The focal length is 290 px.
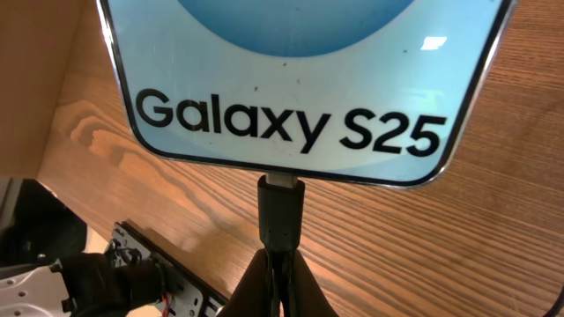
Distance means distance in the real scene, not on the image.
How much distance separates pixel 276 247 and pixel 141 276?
1.275 feet

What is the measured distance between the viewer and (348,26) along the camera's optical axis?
0.166 ft

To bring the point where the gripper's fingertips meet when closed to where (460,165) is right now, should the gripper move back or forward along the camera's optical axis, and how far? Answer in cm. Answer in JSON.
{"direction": "forward", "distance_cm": 18.4}

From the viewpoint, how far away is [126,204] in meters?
0.53

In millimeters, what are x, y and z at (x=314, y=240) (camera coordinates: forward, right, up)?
(343, 42, -100)

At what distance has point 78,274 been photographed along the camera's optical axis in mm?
323

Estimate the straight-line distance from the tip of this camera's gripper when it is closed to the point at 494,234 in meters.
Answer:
0.26

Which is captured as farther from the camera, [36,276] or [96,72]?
[96,72]

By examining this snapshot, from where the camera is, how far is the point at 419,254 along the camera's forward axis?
0.29 metres

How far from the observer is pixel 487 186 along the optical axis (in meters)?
0.27

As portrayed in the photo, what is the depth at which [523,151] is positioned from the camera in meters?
0.26

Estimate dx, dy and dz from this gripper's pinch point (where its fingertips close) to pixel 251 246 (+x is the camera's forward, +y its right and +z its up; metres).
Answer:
(0.291, -0.037, -0.085)

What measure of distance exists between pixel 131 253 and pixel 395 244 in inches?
15.73

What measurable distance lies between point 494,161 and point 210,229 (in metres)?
0.36

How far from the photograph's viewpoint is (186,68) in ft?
0.19

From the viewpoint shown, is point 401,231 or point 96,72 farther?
point 96,72

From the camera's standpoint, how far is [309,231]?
34.8 centimetres

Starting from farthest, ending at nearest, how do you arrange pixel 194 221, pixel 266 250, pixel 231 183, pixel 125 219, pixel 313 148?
pixel 125 219
pixel 194 221
pixel 231 183
pixel 266 250
pixel 313 148

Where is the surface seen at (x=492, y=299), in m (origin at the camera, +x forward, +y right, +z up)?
(0.255, 0.192, -0.128)

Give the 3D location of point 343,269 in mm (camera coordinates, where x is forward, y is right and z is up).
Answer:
(323, 73, -126)

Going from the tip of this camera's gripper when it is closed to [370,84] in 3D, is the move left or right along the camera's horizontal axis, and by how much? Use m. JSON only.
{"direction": "right", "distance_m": 0.018}

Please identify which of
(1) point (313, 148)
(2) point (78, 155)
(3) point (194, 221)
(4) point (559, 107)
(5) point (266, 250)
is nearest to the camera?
(1) point (313, 148)

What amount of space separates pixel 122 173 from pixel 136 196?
0.07m

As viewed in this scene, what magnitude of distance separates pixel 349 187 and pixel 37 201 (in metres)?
2.49

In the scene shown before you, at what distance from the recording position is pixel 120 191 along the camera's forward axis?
1.790 ft

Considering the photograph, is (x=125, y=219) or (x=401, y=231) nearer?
(x=401, y=231)

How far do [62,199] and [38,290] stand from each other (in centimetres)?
44.9
